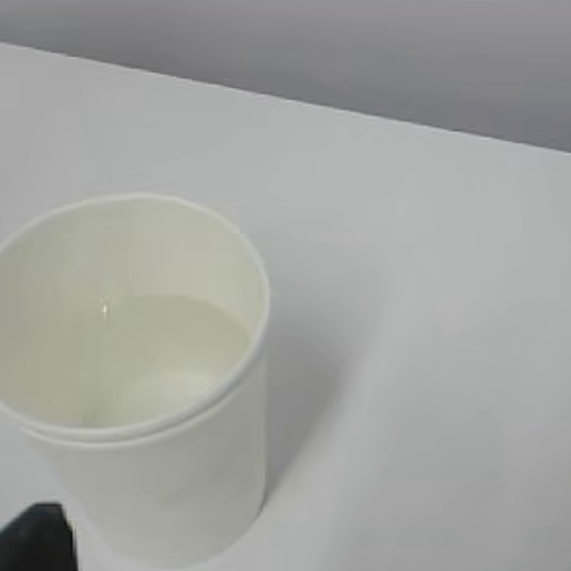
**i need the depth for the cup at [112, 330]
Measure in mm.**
288mm

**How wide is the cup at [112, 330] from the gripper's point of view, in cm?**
6.8cm

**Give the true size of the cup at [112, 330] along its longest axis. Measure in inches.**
3.8in

